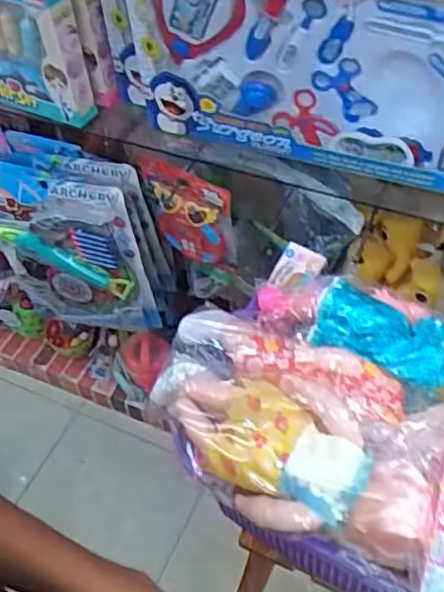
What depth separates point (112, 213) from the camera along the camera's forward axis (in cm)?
106.4

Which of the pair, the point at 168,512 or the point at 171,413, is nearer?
the point at 171,413

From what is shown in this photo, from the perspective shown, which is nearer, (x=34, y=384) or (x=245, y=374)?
(x=245, y=374)

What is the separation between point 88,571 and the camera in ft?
1.466

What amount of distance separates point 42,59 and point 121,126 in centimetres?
13.7

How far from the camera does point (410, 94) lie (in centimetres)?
71.3

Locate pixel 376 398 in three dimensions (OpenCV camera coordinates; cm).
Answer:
(14.5, 9.7, 58.4)

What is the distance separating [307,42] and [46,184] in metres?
0.540

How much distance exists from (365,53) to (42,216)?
63.5 centimetres

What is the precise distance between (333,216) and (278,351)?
0.378 metres

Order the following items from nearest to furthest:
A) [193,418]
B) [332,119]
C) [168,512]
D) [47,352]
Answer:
1. [193,418]
2. [332,119]
3. [168,512]
4. [47,352]

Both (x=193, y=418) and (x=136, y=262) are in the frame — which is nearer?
(x=193, y=418)

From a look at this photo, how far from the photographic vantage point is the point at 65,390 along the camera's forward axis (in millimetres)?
1643

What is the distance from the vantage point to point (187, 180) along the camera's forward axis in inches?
38.90

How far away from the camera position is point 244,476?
1.824ft

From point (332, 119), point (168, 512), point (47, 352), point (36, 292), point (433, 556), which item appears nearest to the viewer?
point (433, 556)

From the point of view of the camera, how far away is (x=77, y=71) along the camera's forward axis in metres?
0.852

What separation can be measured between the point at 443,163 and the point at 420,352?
0.874ft

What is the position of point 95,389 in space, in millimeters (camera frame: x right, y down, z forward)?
(-325, 239, 1611)

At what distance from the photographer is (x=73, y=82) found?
0.853 metres

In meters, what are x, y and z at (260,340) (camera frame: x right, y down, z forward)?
(0.039, 0.045, 0.625)

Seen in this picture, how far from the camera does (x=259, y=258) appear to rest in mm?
1145

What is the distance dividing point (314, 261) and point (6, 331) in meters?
1.151
